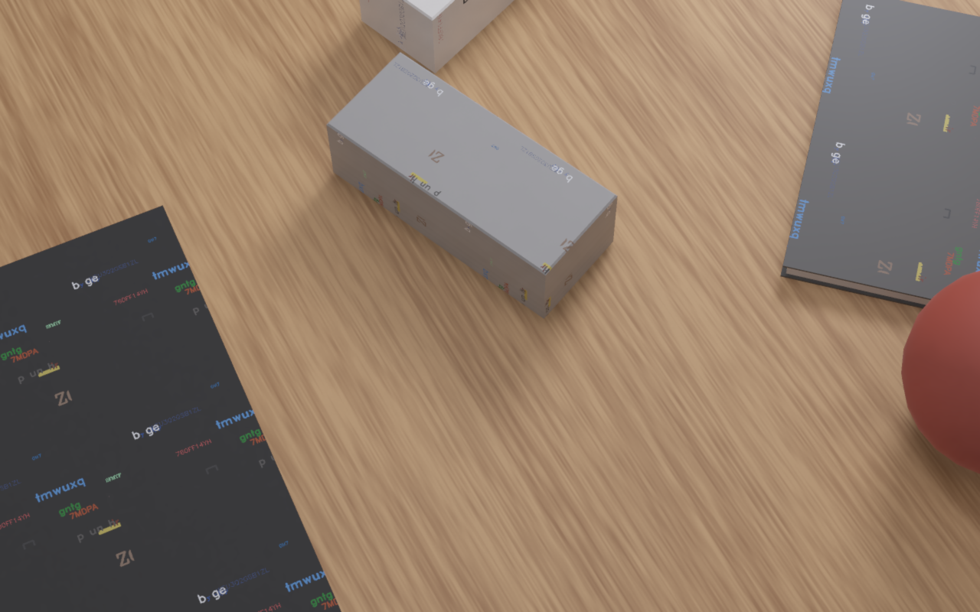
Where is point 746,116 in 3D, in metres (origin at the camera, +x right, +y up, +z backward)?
(0.112, 0.083, -0.812)

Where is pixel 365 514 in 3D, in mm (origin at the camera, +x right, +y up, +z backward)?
(-48, -81, -724)

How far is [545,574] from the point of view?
2.335 feet

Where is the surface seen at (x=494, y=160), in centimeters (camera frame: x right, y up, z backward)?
(0.2, 5.9, -75.7)

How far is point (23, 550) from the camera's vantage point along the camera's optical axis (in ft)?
2.258

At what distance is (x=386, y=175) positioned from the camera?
2.508 ft

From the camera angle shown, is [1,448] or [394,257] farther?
[394,257]

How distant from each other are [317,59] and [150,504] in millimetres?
232

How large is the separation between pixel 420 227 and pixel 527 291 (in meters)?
0.058

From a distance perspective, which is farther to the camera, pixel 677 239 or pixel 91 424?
pixel 677 239

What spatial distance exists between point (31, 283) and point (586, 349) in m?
0.224

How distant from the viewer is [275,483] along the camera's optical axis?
2.297 ft

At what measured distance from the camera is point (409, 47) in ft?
2.700

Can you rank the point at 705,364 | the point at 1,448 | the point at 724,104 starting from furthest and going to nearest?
the point at 724,104 → the point at 705,364 → the point at 1,448

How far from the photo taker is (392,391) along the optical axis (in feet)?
2.459

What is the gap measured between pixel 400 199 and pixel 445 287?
0.041 m

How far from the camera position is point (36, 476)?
0.702 m

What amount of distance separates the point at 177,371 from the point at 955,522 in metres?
0.307

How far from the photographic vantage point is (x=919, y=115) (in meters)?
0.801

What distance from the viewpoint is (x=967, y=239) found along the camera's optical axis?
77.1 cm

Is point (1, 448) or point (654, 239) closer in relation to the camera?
point (1, 448)

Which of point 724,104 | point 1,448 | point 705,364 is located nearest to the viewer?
point 1,448

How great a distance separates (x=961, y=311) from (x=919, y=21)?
188 mm
